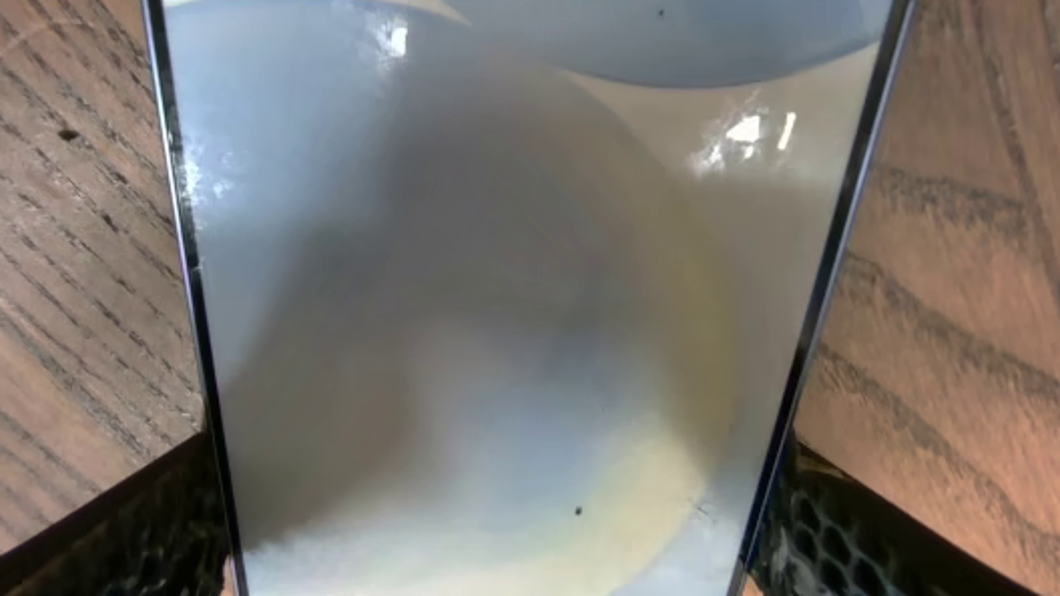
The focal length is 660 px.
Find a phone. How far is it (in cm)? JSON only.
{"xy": [524, 85], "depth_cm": 6.9}
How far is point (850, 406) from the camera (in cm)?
9.5
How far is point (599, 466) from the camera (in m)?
0.086
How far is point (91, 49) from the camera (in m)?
0.074
